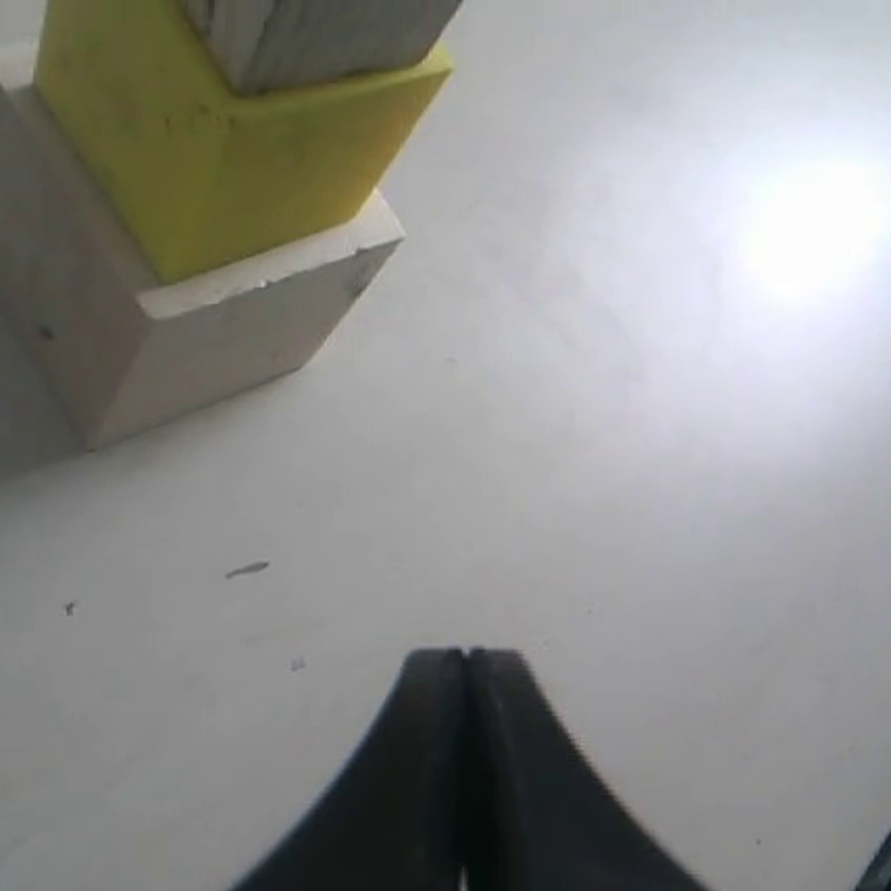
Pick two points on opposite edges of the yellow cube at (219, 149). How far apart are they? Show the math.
Real size ≈ 7.6 cm
Edge pixels: (56, 120), (378, 178)
Size in the image = √((378 − 56)² + (178 − 120)²) = 327 px
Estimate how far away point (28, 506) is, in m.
0.29
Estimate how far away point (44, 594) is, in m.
0.28
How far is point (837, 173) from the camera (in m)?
0.56
